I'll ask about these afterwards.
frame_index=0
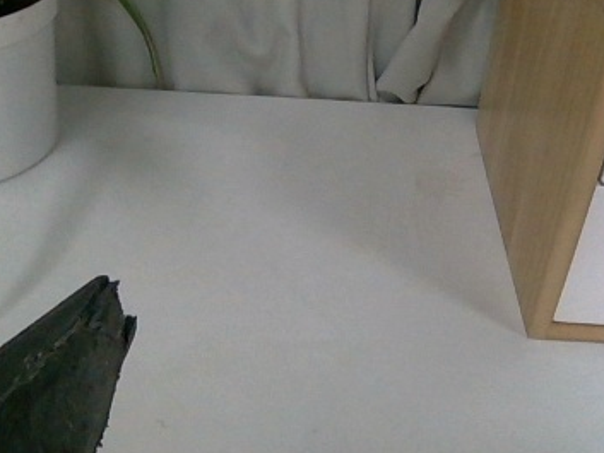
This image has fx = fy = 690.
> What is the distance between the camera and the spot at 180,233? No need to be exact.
The depth is 48 cm.
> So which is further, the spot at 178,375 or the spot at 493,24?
The farther one is the spot at 493,24.
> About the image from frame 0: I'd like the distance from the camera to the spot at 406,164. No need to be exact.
About 56 cm.
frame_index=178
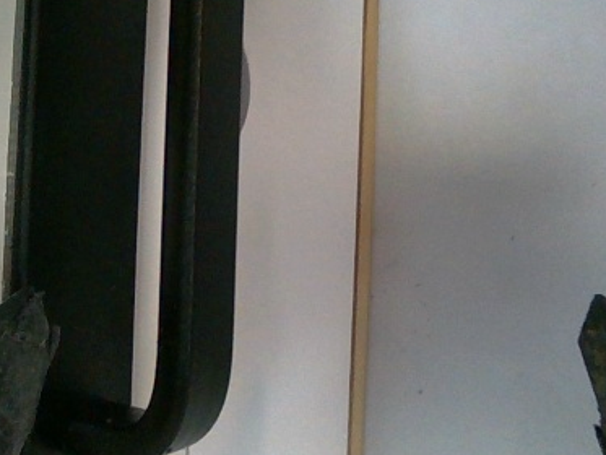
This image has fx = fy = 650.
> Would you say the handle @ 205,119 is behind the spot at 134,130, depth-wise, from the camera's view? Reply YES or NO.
NO
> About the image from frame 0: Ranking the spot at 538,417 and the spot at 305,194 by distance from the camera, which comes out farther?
I'd go with the spot at 305,194.
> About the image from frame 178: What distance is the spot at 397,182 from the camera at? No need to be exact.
It's about 25 cm away.
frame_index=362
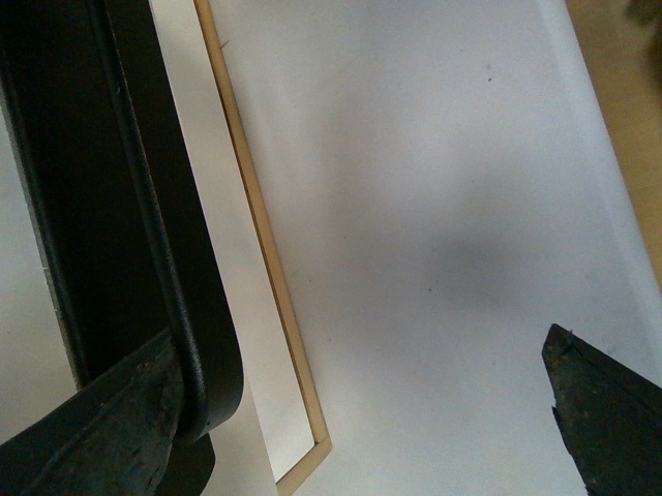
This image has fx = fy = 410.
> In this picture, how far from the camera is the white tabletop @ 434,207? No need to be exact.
Approximately 21 cm.
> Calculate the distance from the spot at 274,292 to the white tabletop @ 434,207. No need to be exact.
Looks like 12 cm.
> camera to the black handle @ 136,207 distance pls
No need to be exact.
I'd say 9 cm.
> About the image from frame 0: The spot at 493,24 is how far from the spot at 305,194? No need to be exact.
approx 21 cm
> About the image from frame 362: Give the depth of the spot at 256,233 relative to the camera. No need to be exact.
Approximately 27 cm.
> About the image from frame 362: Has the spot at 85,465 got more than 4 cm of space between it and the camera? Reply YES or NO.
YES
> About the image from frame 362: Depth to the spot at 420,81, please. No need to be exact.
About 20 cm.
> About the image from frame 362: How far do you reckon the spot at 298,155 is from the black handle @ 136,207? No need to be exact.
It comes to 16 cm.
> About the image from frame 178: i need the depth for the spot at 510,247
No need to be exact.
I'd estimate 24 cm.
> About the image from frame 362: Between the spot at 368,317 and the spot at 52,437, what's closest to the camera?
The spot at 52,437 is closest.
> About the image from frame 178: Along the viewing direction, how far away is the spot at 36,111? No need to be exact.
11 cm from the camera.
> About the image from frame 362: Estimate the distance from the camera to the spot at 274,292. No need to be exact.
It's about 27 cm away.
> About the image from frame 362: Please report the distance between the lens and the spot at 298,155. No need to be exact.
That's 24 cm.
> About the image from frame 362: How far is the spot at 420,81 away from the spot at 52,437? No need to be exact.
Estimated: 20 cm.
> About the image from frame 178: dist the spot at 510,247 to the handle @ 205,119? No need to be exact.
Roughly 16 cm in a straight line.
